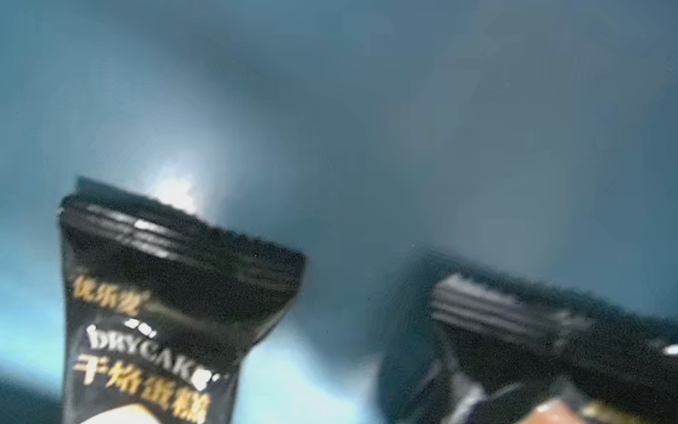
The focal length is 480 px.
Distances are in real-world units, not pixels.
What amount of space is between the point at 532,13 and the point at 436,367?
0.213ft

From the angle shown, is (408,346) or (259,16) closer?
(259,16)

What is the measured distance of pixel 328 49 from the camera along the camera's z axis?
0.091m

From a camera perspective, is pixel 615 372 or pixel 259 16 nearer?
pixel 259 16

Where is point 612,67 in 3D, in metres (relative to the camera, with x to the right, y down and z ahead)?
(0.043, -0.022, 0.097)

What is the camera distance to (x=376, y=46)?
0.092 m

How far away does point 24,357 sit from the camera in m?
0.111

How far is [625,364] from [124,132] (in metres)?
0.106

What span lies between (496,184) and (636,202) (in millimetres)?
24

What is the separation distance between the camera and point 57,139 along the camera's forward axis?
9.2 cm

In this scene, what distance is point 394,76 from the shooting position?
0.095 m

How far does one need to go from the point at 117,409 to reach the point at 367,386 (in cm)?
6.0

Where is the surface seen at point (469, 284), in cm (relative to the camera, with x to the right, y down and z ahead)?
(2.4, 1.4, 10.8)

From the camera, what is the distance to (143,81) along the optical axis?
3.53 inches

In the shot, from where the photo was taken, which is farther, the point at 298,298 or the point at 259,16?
the point at 298,298

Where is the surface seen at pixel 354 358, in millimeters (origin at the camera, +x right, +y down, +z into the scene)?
(3, 32, 116)

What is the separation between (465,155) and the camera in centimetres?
10.1

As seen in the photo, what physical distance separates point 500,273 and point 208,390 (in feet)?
0.214

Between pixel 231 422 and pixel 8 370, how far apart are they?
2.49 inches

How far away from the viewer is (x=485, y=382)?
0.106 meters

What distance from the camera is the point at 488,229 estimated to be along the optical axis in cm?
10.7
